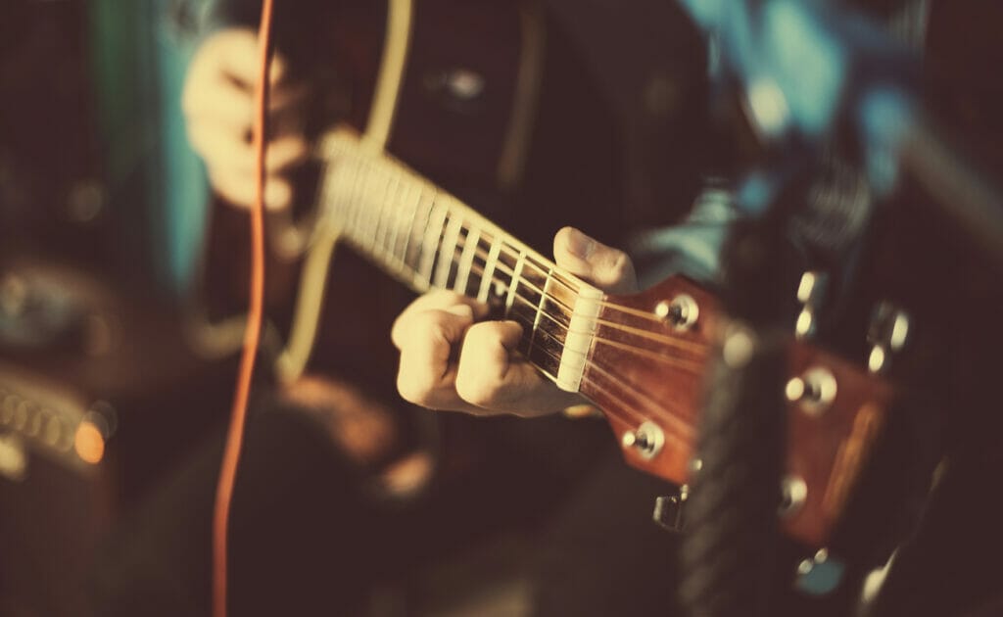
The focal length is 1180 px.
* **the guitar neck at (x=456, y=254) minus the tuning peg at (x=885, y=335) depth:** 7.7cm
* **distance from the guitar headstock at (x=671, y=401) to the guitar neck at (x=456, y=254):** 13.4cm
* **the guitar headstock distance from viewpoint:** 51.1cm
* **estimated depth of the fret wire at (x=422, y=235):** 61.9cm
